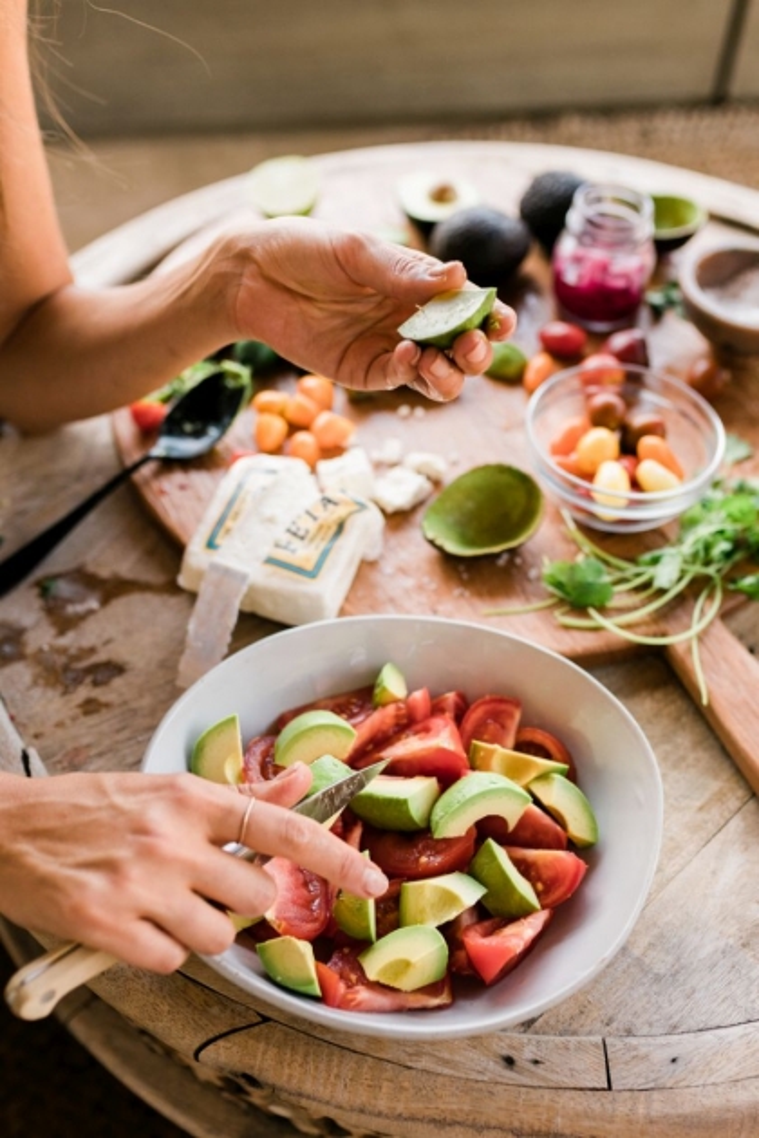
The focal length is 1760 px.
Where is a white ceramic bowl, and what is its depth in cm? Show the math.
Pixel: (472, 674)
Edges: (252, 645), (635, 920)
Apparent span = sqrt((635 - 252)**2 + (920 - 645)**2) = 472 px
Physical span ~ 25.4 cm
Distance = focal length * physical span / apparent span = 1760 * 25.4 / 472 = 94.7 cm
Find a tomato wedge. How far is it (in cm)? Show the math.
Pixel: (371, 994)
Edges: (318, 978), (452, 1001)
Apparent span = sqrt((452 - 318)**2 + (1001 - 978)**2) = 136 px
Physical span ~ 6.6 cm
Distance = focal length * physical span / apparent span = 1760 * 6.6 / 136 = 85.4 cm
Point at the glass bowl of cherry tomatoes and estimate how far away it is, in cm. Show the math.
Pixel: (622, 445)
Edges: (526, 418), (718, 470)
Apparent span = sqrt((718 - 526)**2 + (470 - 418)**2) = 199 px
Physical span ~ 13.0 cm
Distance = focal length * physical span / apparent span = 1760 * 13.0 / 199 = 115.0 cm
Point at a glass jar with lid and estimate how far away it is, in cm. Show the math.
Pixel: (604, 257)
Edges: (593, 331), (617, 186)
Apparent span = sqrt((617 - 593)**2 + (331 - 186)**2) = 147 px
Physical span ~ 10.4 cm
Distance = focal length * physical span / apparent span = 1760 * 10.4 / 147 = 124.5 cm
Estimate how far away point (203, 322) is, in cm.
110.9
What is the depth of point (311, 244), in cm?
104.9
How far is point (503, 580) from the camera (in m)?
1.09
